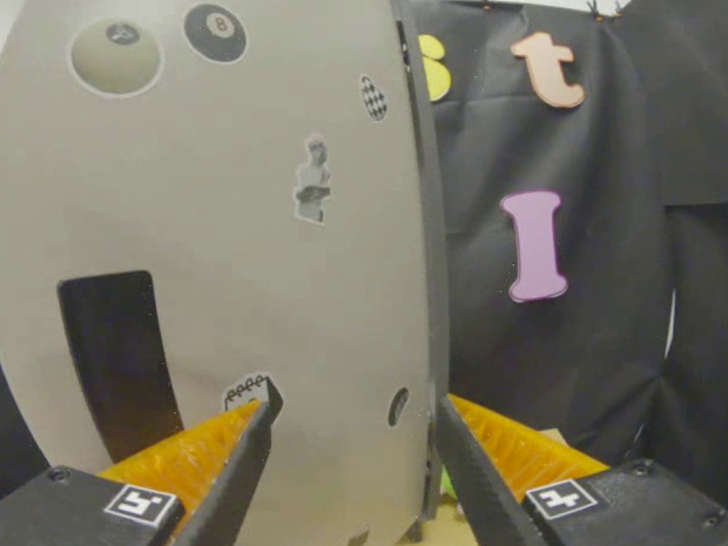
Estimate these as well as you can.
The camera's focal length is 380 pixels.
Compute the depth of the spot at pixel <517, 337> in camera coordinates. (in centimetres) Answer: 79.1
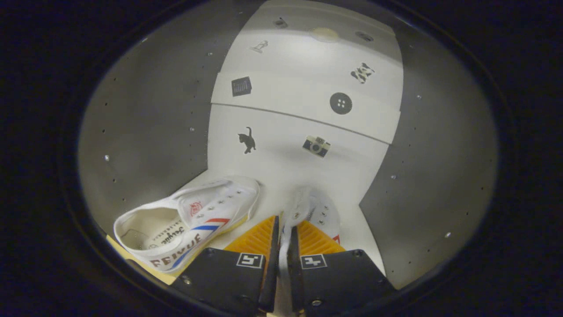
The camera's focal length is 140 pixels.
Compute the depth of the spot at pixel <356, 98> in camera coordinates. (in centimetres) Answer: 18.7
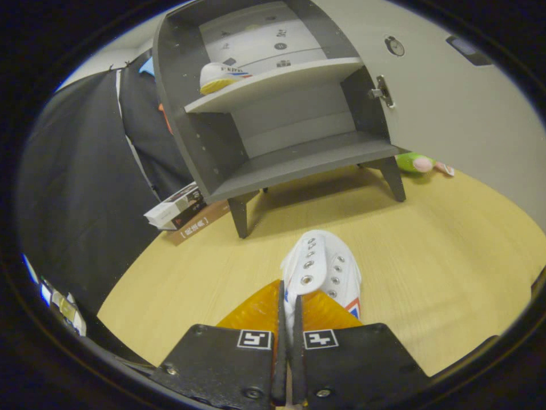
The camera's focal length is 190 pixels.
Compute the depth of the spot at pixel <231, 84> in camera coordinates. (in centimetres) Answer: 23.6
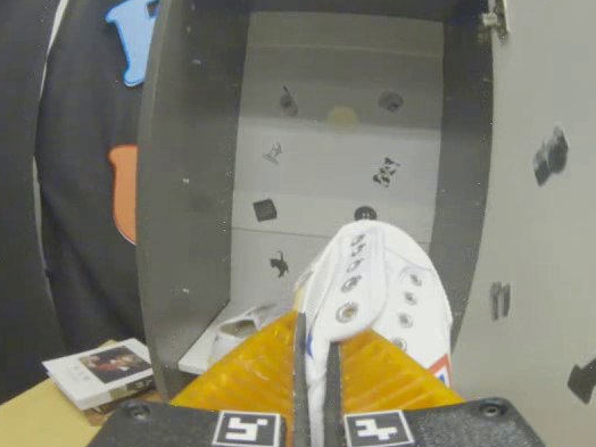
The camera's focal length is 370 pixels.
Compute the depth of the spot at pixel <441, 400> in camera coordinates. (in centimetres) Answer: 8.9
